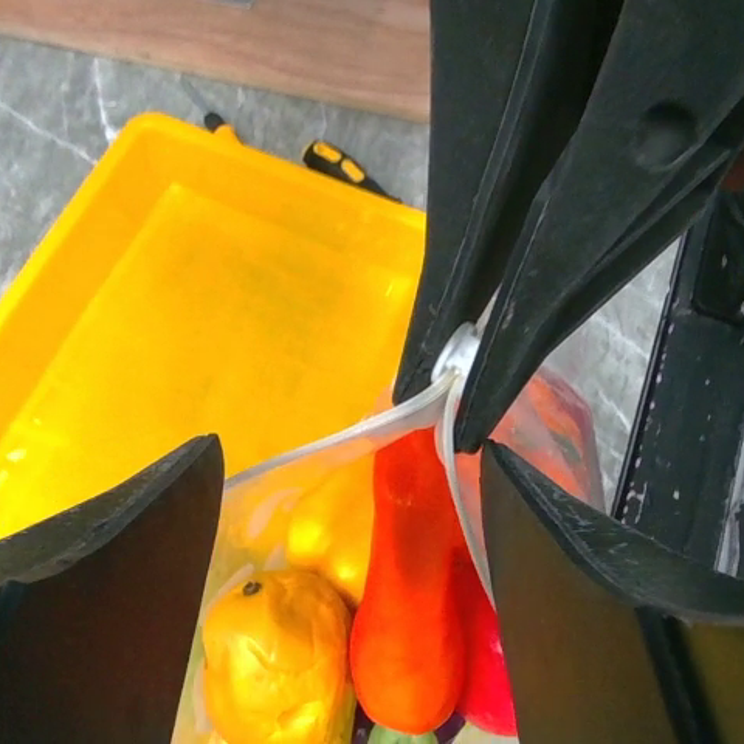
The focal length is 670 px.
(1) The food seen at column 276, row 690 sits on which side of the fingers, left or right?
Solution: Left for the food seen at column 276, row 690.
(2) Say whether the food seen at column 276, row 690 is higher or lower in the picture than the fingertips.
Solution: The food seen at column 276, row 690 is lower in the picture.
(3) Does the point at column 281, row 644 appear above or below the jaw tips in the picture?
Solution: The point at column 281, row 644 appears below the jaw tips in the picture.
